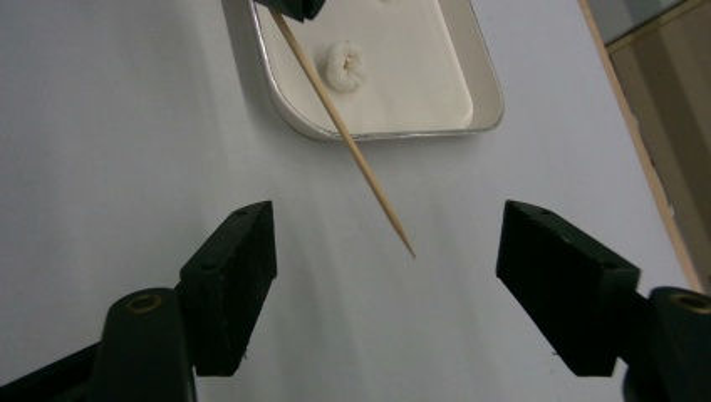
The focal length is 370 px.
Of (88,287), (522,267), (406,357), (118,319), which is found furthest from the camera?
(406,357)

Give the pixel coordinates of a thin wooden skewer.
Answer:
(352, 146)

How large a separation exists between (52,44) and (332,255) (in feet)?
0.403

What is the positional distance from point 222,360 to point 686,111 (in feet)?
4.879

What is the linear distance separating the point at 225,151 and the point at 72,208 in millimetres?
52

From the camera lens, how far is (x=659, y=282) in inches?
12.25

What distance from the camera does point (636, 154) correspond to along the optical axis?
0.361 m

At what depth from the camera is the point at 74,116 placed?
0.388ft

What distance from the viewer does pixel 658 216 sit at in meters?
0.347

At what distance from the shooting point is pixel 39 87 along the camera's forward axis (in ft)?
0.378

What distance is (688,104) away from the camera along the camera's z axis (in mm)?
1089

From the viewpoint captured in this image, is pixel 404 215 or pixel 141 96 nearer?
pixel 141 96

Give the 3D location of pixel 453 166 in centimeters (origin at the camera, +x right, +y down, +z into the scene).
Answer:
(5.7, -2.0, 21.0)

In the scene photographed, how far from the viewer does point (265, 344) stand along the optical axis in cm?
13.0

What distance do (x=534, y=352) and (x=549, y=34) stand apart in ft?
0.906

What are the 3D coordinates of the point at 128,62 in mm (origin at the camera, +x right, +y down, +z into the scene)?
(-82, -50, 132)

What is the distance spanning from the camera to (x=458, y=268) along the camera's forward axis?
0.623 ft

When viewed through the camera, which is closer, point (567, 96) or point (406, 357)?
point (406, 357)
